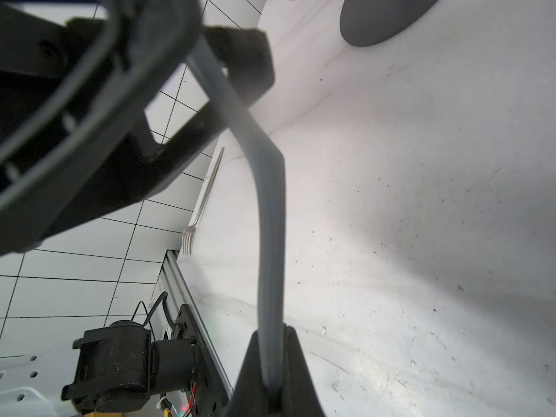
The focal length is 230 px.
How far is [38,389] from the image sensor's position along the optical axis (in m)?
0.24

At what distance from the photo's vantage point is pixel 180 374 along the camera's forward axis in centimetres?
31.9

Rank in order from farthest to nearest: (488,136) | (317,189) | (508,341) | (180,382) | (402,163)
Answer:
(180,382) → (317,189) → (402,163) → (488,136) → (508,341)

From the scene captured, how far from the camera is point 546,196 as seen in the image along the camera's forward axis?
131 mm

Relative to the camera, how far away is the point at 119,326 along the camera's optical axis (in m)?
0.30

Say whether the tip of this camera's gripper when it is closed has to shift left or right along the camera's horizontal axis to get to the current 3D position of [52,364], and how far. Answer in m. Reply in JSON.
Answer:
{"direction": "left", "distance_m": 0.252}

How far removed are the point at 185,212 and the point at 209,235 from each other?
200 mm

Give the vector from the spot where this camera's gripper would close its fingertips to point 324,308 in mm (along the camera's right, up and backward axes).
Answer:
(44, -36, -122)

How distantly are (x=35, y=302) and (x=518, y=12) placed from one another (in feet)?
2.62

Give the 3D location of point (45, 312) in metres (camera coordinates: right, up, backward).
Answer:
(-0.501, -0.209, -0.488)

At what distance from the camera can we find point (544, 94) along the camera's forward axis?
142 mm

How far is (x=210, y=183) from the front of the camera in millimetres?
496

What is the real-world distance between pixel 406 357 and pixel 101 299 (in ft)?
2.12

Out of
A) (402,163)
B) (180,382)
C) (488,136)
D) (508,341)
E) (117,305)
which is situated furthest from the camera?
(117,305)

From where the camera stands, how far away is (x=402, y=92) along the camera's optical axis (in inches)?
8.29

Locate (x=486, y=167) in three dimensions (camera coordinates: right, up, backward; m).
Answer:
(0.135, 0.025, -0.154)

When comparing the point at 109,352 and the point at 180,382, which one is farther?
the point at 180,382

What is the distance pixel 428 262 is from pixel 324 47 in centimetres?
28.2

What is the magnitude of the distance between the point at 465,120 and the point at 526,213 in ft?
0.23

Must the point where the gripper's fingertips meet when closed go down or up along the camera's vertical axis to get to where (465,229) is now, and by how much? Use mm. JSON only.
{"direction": "up", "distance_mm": 38}

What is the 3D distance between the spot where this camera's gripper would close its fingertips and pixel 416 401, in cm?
12.4

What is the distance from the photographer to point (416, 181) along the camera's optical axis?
18.4 centimetres

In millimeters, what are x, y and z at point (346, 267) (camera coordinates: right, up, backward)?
(61, -49, -211)

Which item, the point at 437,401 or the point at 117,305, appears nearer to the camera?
the point at 437,401

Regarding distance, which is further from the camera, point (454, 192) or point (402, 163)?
point (402, 163)

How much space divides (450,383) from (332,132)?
0.720 ft

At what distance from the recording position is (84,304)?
52.7 cm
